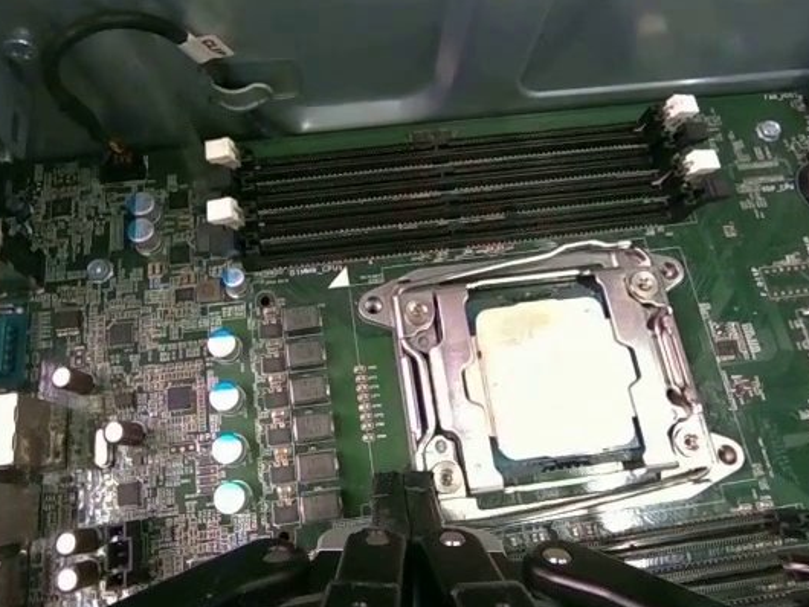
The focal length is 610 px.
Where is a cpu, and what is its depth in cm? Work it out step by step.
Location: (556, 374)
Opposite edges: (549, 300), (568, 455)
Size in the image = √((568 - 549)² + (455 - 300)²) = 156 px
Physical size ≈ 4.4 cm
Depth = focal length × physical size / size in the image = 610 × 4.4 / 156 = 17.2 cm
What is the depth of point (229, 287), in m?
0.178
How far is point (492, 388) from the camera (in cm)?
17.0
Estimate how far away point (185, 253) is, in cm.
18.9
